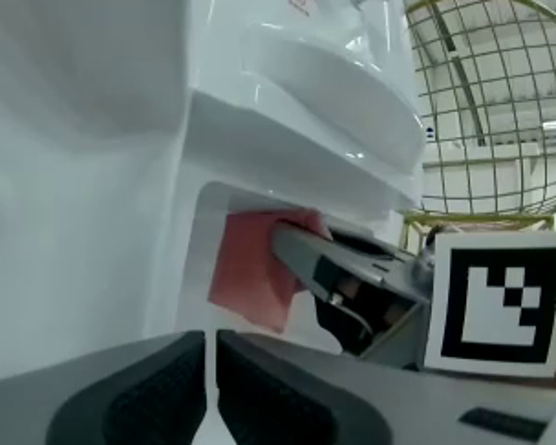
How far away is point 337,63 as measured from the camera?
15.2 centimetres

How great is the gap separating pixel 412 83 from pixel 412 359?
357 millimetres

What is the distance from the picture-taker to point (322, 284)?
18.0cm

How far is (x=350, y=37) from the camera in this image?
0.942 feet

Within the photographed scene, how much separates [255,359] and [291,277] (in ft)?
0.449

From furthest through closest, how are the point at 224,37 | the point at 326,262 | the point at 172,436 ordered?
the point at 326,262 > the point at 224,37 > the point at 172,436

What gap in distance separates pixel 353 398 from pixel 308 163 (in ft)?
0.533

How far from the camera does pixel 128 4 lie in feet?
0.139

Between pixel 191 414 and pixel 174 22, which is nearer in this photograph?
pixel 174 22

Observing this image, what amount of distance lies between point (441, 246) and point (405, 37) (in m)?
0.375

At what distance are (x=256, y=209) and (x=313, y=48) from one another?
0.429 ft

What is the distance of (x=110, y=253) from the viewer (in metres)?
0.092

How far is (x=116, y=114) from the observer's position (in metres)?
0.083

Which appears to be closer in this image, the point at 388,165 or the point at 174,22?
the point at 174,22

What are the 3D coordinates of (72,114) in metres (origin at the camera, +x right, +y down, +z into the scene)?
(-0.064, -0.034, 0.067)

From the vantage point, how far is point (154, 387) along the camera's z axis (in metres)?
0.068

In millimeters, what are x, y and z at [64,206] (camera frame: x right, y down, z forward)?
(-71, -5, 74)

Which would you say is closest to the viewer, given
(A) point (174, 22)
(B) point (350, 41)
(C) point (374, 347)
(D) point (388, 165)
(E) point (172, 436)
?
(A) point (174, 22)

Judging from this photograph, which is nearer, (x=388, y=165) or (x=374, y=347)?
(x=374, y=347)

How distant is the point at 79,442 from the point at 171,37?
95 millimetres

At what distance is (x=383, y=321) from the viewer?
6.31 inches

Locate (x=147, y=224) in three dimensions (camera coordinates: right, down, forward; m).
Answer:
(-0.052, 0.001, 0.103)

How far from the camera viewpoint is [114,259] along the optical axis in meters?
0.094
